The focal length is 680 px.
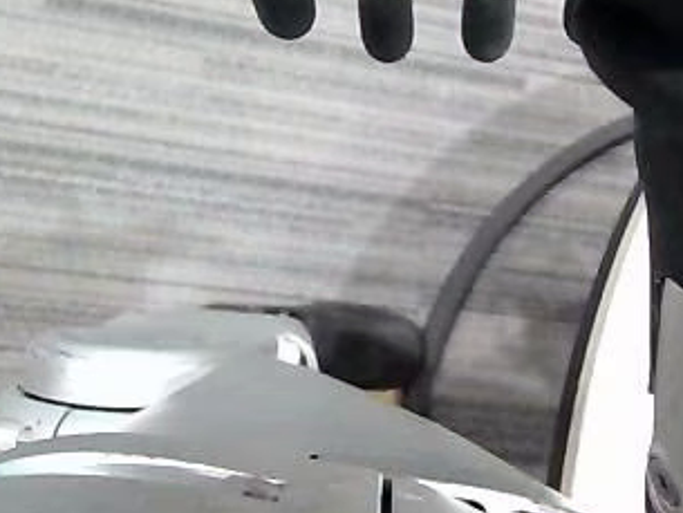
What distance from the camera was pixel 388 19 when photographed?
196mm

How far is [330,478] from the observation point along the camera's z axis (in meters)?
0.130

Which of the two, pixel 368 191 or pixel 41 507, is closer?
pixel 41 507

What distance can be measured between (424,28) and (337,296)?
25.8 cm

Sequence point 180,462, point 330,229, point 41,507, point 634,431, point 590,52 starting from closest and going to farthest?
1. point 590,52
2. point 41,507
3. point 180,462
4. point 634,431
5. point 330,229

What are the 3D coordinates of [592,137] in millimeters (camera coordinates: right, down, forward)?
(229, -109, 587)

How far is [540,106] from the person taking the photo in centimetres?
59.2

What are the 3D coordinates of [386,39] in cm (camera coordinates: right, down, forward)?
(1.4, -6.7, 20.4)

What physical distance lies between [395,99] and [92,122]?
0.818ft

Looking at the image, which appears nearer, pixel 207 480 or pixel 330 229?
pixel 207 480

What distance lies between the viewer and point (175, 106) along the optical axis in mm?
595

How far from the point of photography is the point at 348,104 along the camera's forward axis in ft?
1.951

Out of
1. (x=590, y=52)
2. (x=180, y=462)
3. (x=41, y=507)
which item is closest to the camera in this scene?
(x=590, y=52)

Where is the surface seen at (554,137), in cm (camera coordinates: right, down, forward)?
(19.3, -10.8, 58.8)

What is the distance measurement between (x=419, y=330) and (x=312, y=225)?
0.125 meters

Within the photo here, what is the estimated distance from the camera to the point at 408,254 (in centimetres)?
57.1

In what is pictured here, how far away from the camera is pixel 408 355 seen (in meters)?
0.554

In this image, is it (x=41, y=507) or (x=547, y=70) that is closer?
(x=41, y=507)

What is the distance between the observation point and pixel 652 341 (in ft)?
0.275

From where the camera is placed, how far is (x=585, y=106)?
1.941ft

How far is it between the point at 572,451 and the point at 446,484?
4.47 inches

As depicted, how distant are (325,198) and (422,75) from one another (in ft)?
0.470

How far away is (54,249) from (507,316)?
36.4 centimetres
